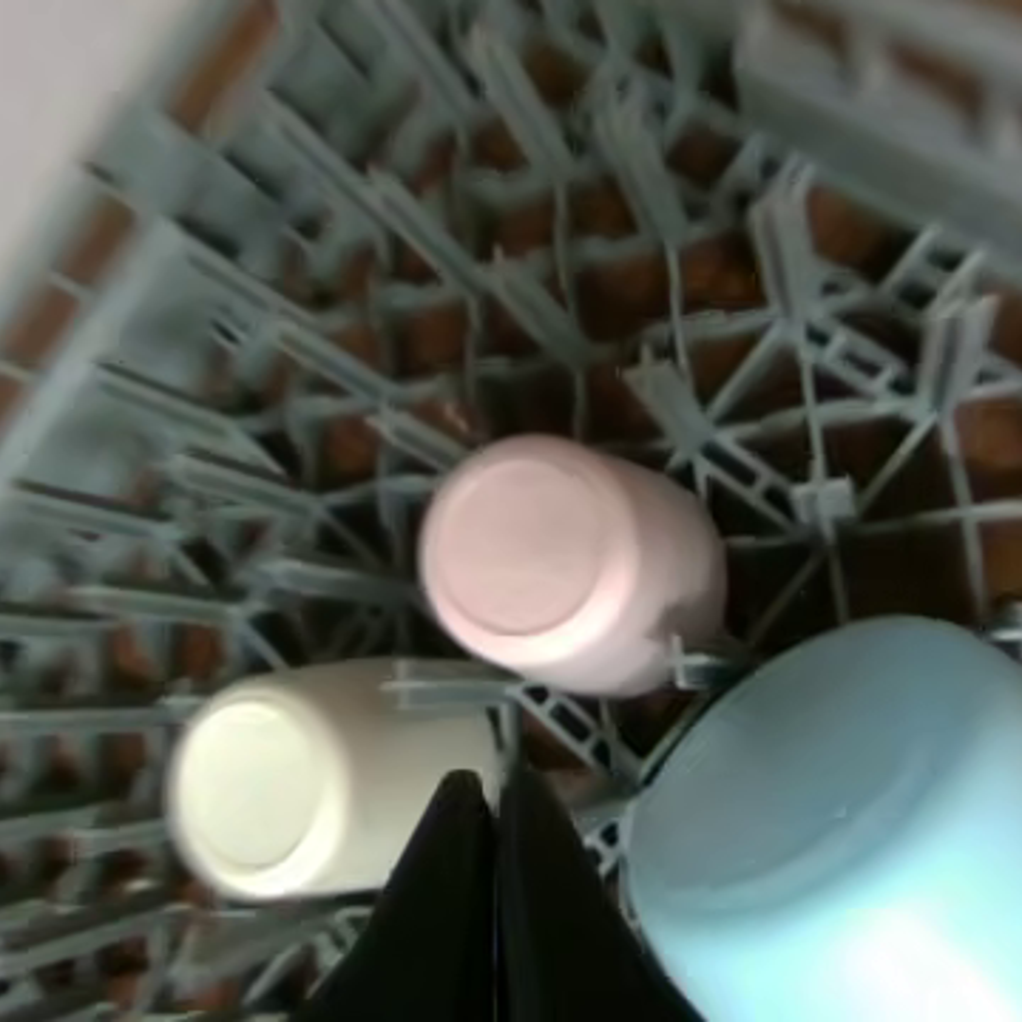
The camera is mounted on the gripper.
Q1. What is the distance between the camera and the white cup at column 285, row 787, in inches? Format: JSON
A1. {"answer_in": 9.4}

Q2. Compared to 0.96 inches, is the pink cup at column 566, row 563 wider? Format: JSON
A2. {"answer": true}

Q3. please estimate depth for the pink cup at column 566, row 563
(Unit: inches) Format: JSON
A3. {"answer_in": 8.7}

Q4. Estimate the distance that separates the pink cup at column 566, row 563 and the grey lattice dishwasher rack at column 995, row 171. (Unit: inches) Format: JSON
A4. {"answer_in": 6.2}

